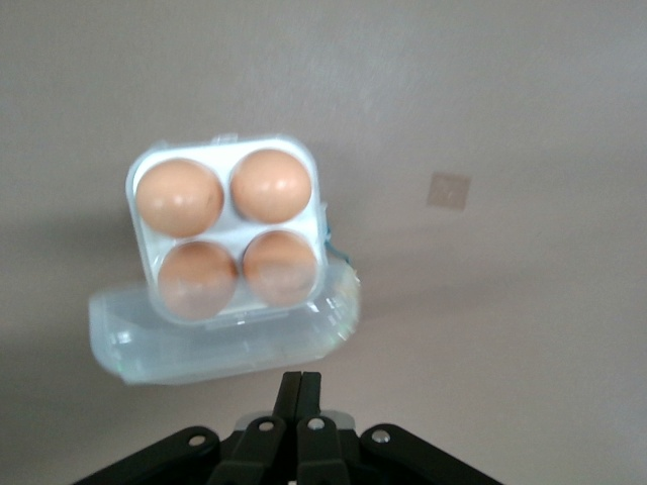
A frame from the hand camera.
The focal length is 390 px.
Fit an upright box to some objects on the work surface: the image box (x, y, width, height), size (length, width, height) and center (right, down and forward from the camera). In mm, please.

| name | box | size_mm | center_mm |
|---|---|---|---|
| clear plastic egg container | [126, 135, 202, 190] | [104, 98, 60] | [-52, -8, 226] |

